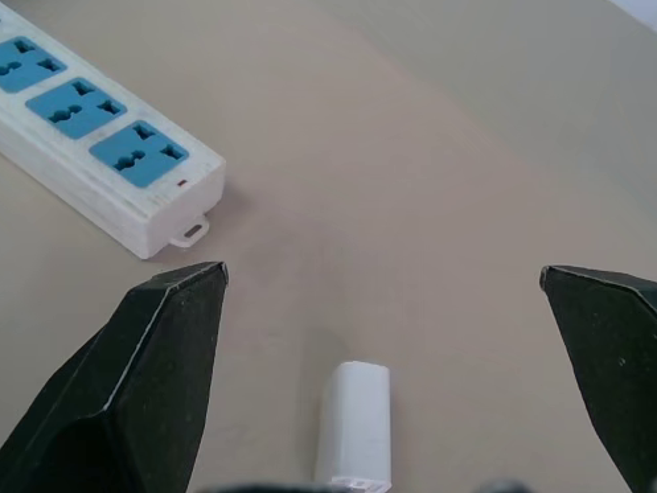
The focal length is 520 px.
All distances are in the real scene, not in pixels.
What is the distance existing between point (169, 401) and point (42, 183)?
21.9 centimetres

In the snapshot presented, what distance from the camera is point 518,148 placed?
373 millimetres

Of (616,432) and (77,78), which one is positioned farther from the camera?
(77,78)

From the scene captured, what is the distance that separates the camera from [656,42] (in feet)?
1.79

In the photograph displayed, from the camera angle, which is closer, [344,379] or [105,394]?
[105,394]

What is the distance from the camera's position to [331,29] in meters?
0.38

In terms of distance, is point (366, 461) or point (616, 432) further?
point (366, 461)

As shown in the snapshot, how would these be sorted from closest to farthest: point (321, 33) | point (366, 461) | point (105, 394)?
point (105, 394) → point (366, 461) → point (321, 33)

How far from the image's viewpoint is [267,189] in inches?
11.19

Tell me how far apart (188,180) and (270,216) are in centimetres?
5.4

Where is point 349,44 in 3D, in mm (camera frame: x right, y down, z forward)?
(16, -149, 378)

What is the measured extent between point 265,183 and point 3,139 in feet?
0.41

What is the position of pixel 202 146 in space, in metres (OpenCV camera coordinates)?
(-0.059, -0.047, 0.246)

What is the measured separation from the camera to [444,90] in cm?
38.2

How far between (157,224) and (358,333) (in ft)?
0.34

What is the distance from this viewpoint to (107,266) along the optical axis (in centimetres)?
24.5

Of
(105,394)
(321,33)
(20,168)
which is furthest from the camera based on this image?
(321,33)

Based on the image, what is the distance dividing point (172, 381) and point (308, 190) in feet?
0.74

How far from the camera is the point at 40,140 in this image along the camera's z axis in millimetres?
229

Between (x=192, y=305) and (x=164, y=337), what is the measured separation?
0.01 meters

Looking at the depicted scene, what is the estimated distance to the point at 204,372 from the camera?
0.299ft

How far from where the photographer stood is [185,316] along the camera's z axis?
3.18 inches

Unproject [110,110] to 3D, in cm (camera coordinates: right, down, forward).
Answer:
(-10.4, -6.5, 24.9)
